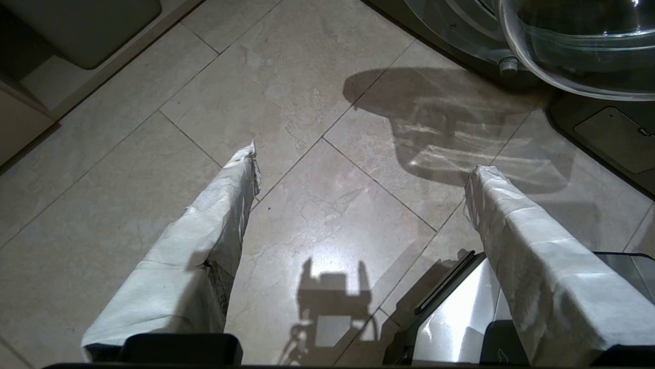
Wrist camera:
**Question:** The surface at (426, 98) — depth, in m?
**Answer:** roughly 0.856 meters

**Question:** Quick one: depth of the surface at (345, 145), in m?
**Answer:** roughly 0.823 meters

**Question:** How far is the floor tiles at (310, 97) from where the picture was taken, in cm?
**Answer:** roughly 85.6 centimeters

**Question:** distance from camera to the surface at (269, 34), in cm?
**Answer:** roughly 90.3 centimeters

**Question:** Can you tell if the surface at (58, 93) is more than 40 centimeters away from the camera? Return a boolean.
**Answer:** true

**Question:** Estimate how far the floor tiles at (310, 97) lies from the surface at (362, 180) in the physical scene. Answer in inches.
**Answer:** roughly 9.7 inches

